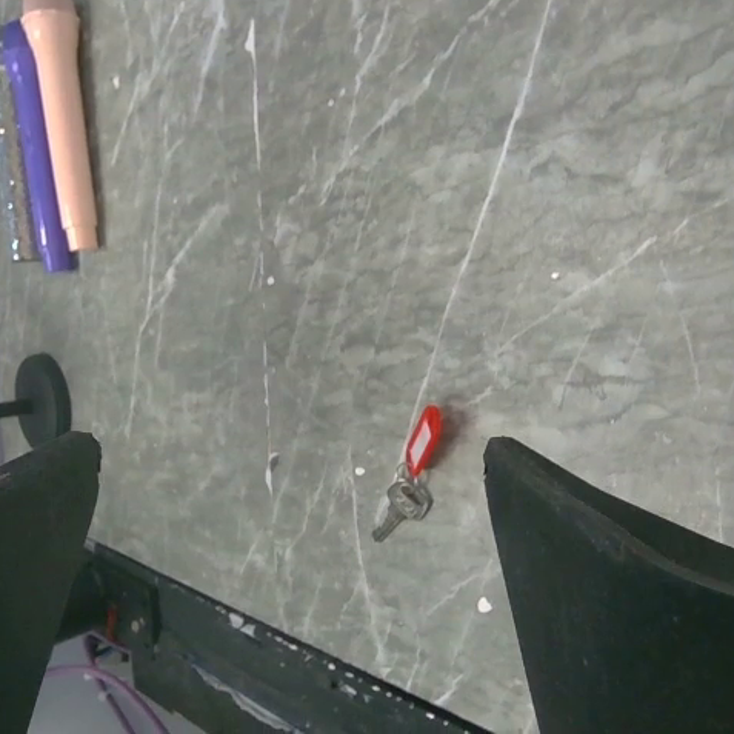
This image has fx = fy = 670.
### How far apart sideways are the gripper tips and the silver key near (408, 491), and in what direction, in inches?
2.4 inches to the right

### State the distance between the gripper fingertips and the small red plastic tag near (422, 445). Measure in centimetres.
23.2 centimetres

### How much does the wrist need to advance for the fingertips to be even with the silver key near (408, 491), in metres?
0.111 metres

